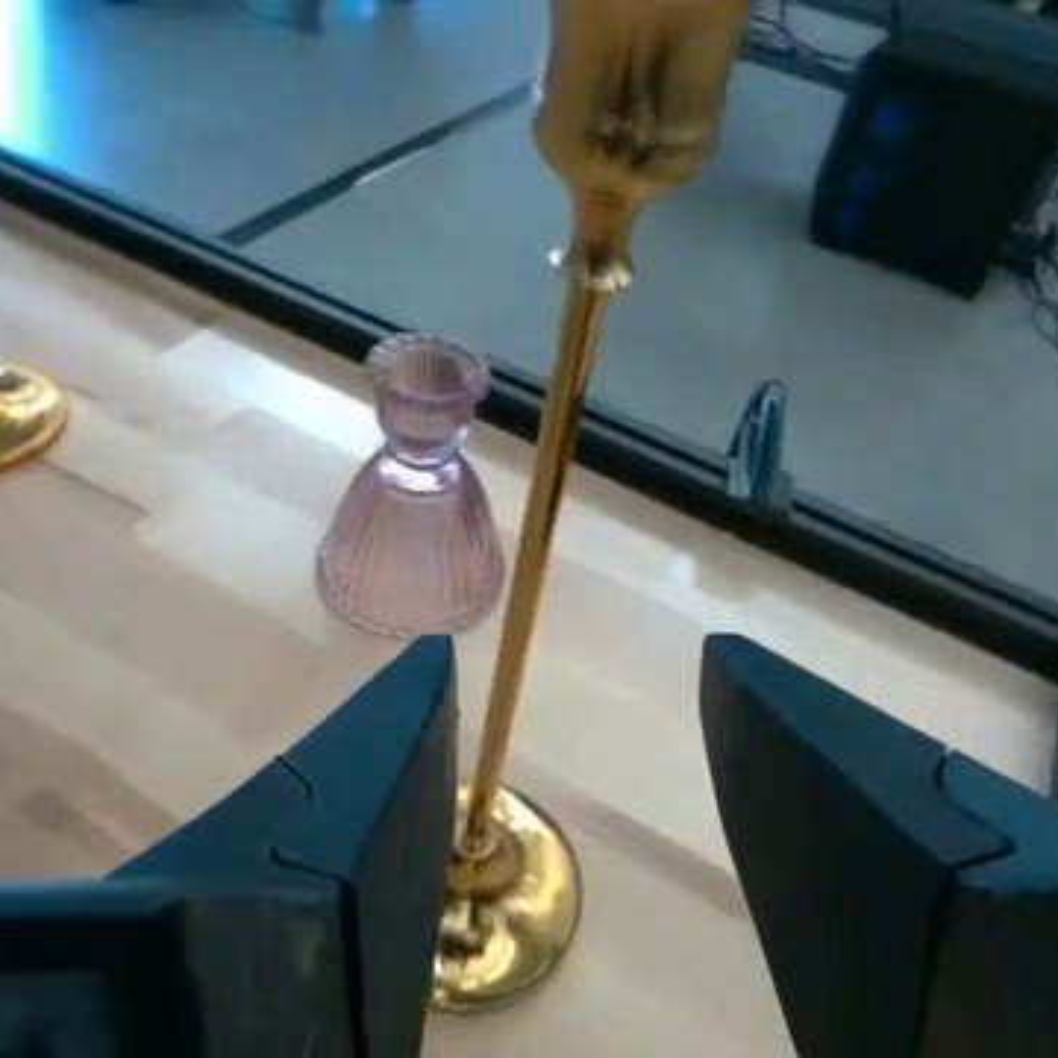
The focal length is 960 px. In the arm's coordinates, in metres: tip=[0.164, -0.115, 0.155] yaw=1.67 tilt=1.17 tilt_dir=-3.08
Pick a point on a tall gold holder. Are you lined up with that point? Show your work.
Tall gold holder: pixel (642, 57)
Spot straight below the gripper: below the image
Error right in the image ≈ -0.001 m
Error up in the image ≈ 0.044 m
Image right, in the arm's axes = (cos(yaw), sin(yaw)) = (cos(1.67), sin(1.67)) = (-0.099, 0.995)
Image up, in the arm's axes = (-sin(yaw), cos(yaw)) = (-0.995, -0.099)
Move = error right × image right + error up × image up = -0.001 × (-0.099, 0.995) + 0.044 × (-0.995, -0.099) = (-0.044, -0.005) m
Goal = tip + move = (0.164, -0.115) + (-0.044, -0.005) = (0.120, -0.120) m
Distance to move = √((-0.044)² + (-0.005)²) = 0.044 m
Lined up (within 0.02 m)? 0.044 ≥ 0.02, so no
